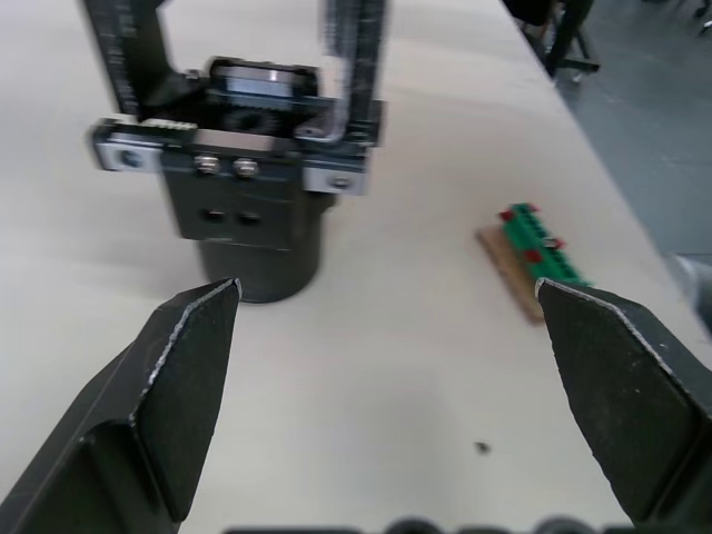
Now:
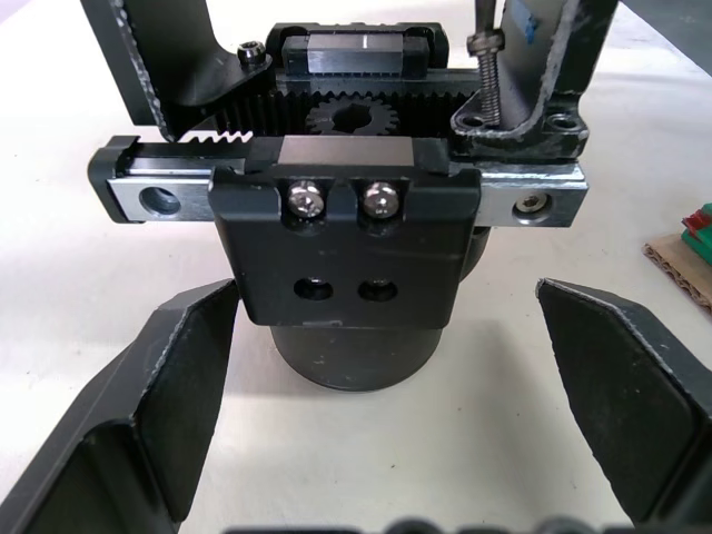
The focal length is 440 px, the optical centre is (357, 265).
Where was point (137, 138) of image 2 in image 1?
[118, 120]
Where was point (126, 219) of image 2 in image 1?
[110, 168]
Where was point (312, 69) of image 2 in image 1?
[231, 89]
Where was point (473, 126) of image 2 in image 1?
[307, 133]
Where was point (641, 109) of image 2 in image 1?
[515, 136]
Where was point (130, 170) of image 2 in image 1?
[113, 139]
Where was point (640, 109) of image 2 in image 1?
[514, 136]
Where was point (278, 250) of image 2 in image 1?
[192, 190]
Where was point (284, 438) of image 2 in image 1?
hidden
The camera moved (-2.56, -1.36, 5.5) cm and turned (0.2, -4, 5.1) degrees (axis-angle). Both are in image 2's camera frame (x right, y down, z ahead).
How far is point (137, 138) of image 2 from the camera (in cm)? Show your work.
In image 1: (118, 120)
Lens distortion: small
Corrected for the turn = (118, 120) rotated by (-0.2, 4, -5.1) degrees = (145, 146)
Shift in x = 145 − 137 = 8 px, too small to triangulate
Depth ≈ 7.3 cm
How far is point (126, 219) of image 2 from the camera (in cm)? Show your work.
In image 1: (110, 168)
Lens distortion: small
Corrected for the turn = (110, 168) rotated by (-0.2, 4, -5.1) degrees = (142, 193)
Shift in y = 193 − 219 = -26 px
Pixels from centre = 193 − 265 = -72 px
Depth = (focal length × move down − pixels from centre × move ahead) ÷ shift = (440 × (-1.36) − (-72) × 5.5) ÷ (-26) = (-598.4 − (-396)) ÷ (-26) = -202.4 ÷ (-26) = 7.8 cm
